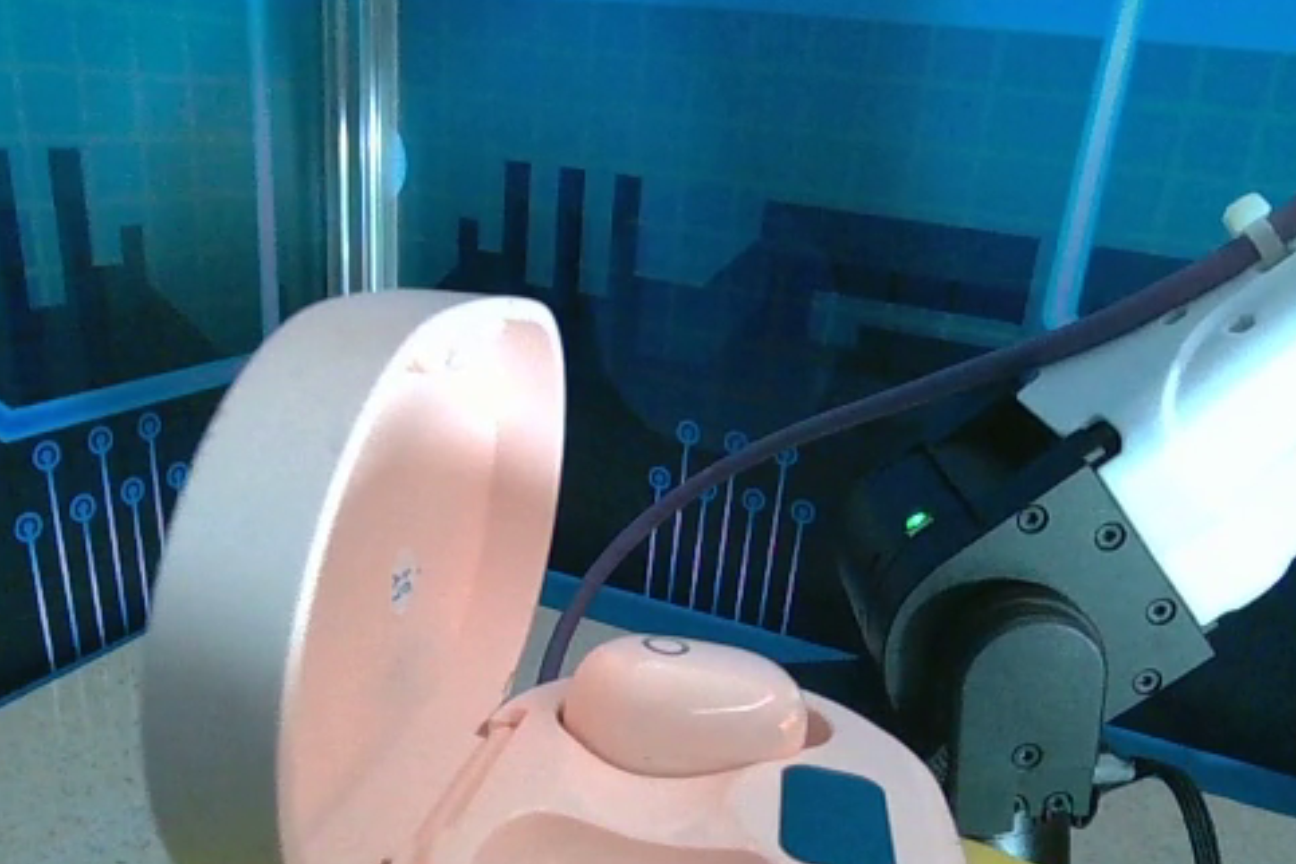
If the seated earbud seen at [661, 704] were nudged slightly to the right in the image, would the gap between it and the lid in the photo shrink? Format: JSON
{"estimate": "no"}
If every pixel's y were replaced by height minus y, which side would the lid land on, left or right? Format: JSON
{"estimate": "left"}
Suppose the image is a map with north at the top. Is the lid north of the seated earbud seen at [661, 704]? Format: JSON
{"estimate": "yes"}
